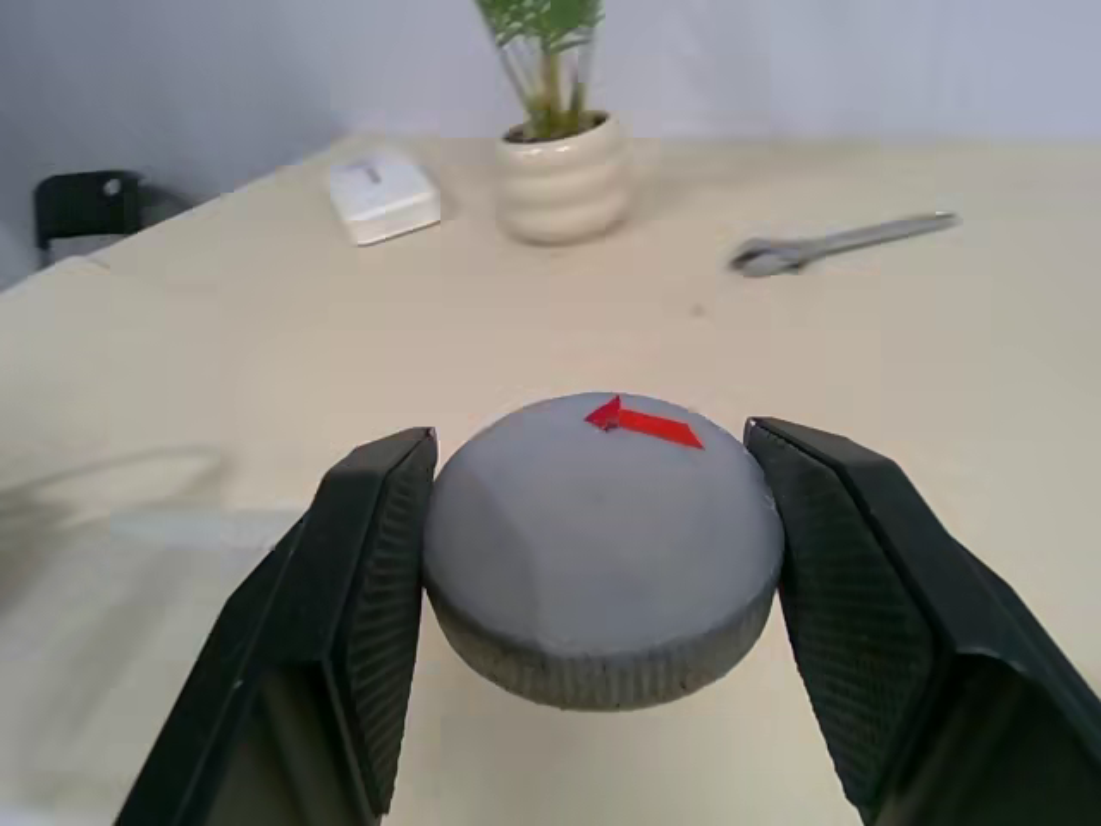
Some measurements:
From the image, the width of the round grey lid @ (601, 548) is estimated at 4.4cm.
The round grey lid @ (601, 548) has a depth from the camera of 8.1cm.
